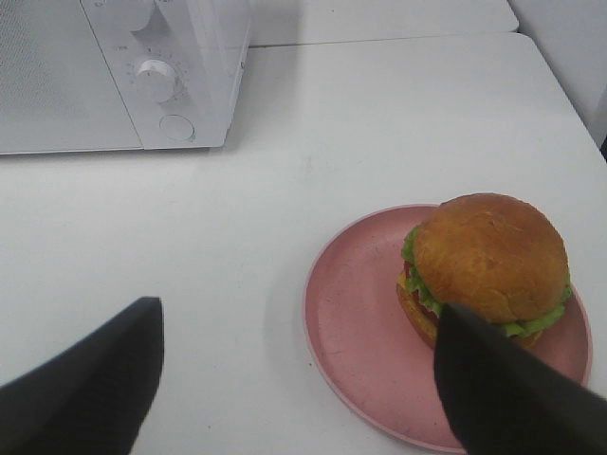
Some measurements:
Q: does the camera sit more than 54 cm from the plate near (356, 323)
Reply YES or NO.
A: NO
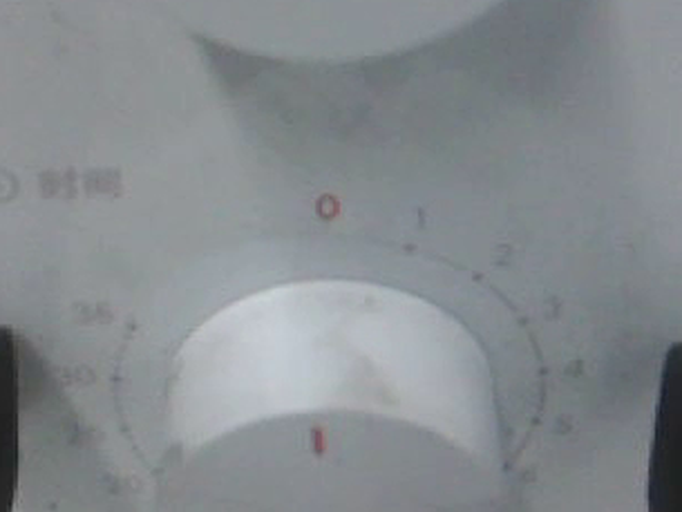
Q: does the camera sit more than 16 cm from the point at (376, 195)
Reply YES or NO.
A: NO
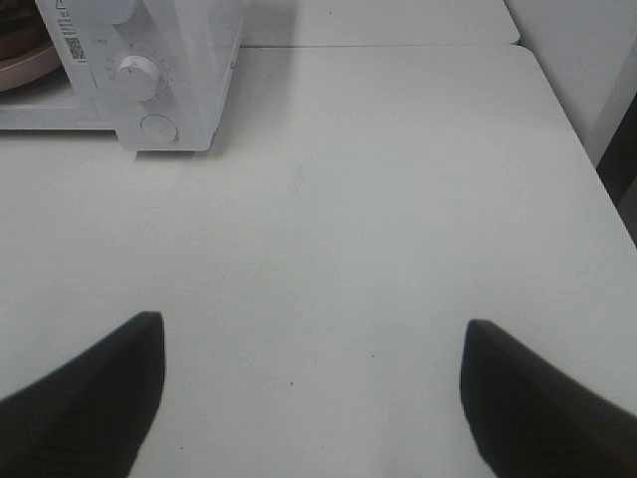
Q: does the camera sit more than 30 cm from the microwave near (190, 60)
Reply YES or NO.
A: YES
